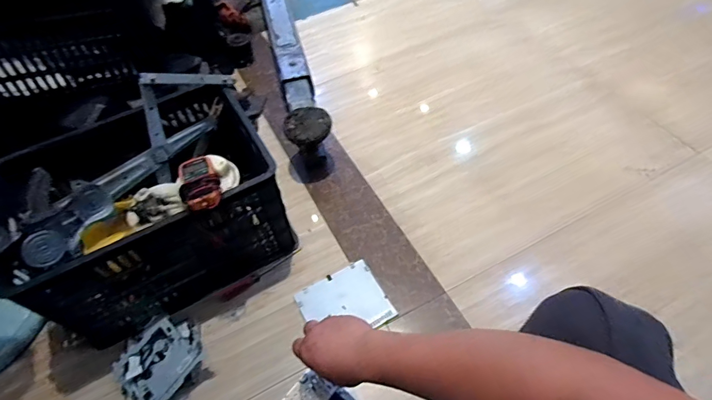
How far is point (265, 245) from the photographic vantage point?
3.099 feet

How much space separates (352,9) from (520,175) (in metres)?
1.049

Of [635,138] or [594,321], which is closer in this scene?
[594,321]

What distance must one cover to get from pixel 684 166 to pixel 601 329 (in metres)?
0.951

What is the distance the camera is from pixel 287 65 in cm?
128.2

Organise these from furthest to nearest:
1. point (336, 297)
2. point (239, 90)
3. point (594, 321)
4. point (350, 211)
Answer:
point (239, 90) > point (350, 211) > point (336, 297) > point (594, 321)

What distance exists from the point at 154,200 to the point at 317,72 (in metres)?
0.838

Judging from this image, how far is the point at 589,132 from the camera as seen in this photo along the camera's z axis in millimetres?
1180

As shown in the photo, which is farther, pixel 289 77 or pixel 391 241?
pixel 289 77

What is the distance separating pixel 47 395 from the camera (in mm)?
864

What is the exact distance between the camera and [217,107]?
99.3cm

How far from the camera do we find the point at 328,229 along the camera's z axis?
3.373ft

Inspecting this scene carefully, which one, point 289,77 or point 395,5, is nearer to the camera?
point 289,77

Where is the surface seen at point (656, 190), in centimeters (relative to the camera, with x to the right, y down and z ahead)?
(76.7, -2.3, 105.7)

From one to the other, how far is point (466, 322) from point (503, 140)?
571 mm

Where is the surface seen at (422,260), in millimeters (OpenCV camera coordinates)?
(153, 140, 956)

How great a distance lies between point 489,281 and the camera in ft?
2.998

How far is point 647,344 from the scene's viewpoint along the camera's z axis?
1.250 feet

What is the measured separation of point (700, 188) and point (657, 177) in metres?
0.095

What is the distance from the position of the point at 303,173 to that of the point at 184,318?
48.0cm

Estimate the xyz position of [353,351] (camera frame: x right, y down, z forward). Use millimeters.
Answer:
(-3, 174, 475)

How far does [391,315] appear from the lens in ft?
2.839

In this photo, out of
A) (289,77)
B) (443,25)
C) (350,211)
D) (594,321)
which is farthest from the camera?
(443,25)
